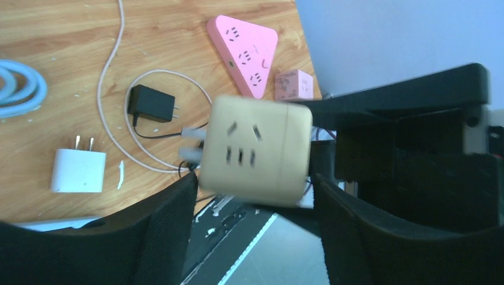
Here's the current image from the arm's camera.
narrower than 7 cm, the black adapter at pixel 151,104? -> Yes
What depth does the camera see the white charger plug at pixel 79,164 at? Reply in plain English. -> It's roughly 25.1 cm from the lens.
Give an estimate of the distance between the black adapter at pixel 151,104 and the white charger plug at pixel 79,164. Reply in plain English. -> About 10.3 cm, straight-line.
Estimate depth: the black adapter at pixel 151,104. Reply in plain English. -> 31.1 cm or so.
